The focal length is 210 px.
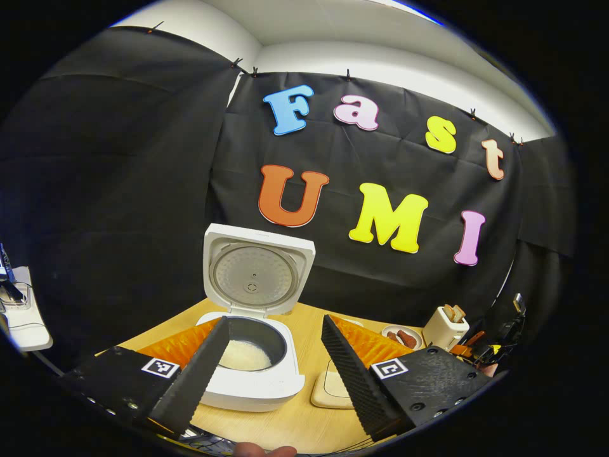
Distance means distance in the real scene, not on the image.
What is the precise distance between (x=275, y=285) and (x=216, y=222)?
63.2 cm

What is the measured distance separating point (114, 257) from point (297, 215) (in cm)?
81.2

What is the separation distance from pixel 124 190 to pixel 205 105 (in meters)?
0.580

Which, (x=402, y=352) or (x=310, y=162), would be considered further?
(x=310, y=162)

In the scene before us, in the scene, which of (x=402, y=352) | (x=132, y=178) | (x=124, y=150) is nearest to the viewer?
(x=402, y=352)

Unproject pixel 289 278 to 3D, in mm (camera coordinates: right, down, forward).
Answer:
(-31, 124, 426)

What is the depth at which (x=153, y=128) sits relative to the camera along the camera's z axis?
1.743 feet

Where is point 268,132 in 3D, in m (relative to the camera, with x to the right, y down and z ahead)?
(-0.160, -0.520, 0.860)

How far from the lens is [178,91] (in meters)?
0.540

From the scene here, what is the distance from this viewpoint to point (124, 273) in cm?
56.4

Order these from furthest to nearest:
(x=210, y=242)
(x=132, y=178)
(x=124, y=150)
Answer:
(x=132, y=178) > (x=124, y=150) > (x=210, y=242)

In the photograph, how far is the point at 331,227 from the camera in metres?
0.873

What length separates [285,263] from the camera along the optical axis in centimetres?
40.2

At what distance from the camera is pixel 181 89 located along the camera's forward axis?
547 millimetres

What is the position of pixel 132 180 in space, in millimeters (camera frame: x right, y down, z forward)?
(-634, -211, 536)

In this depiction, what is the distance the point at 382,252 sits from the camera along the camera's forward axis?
84.9 cm

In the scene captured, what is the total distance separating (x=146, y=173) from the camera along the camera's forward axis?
580 millimetres

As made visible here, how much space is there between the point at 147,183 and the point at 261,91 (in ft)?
2.582

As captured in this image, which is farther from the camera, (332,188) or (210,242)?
(332,188)

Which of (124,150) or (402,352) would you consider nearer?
(402,352)

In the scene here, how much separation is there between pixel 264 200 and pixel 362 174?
0.458 meters

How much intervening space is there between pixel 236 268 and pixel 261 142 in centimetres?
73.3

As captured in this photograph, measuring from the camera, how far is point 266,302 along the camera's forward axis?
1.510 ft
